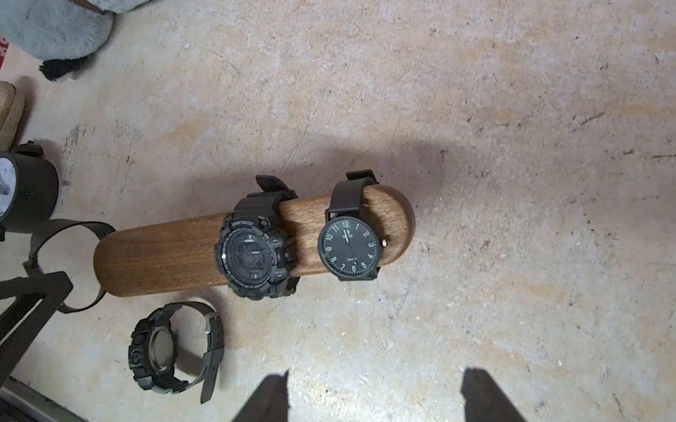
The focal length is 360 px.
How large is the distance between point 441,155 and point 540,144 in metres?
0.08

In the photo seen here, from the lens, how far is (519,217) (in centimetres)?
26.9

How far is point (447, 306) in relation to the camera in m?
0.28

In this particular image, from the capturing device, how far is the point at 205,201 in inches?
15.00

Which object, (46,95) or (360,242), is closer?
(360,242)

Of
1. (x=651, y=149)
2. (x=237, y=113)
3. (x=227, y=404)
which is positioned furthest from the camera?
(x=237, y=113)

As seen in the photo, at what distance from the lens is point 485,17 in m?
0.30

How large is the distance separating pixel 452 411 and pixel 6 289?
315mm

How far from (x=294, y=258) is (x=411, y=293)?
0.11 metres

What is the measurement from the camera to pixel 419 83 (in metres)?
0.31

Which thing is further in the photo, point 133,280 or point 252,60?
point 252,60

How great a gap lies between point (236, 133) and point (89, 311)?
0.24 meters

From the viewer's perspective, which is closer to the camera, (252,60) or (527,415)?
(527,415)

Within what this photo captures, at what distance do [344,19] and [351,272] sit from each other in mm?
248

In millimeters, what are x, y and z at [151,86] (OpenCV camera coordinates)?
(-213, -136, 432)

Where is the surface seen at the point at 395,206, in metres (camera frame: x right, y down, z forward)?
(0.036, -0.003, 0.219)

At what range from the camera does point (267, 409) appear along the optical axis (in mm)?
82

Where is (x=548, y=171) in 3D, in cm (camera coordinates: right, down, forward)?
(16.6, -2.9, 26.5)

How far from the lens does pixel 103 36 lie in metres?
0.45

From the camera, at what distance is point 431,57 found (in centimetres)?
31.3

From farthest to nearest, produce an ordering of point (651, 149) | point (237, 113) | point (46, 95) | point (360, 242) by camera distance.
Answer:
point (46, 95) → point (237, 113) → point (651, 149) → point (360, 242)

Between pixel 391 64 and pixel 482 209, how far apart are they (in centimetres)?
15.0

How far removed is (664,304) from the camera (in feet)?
0.75
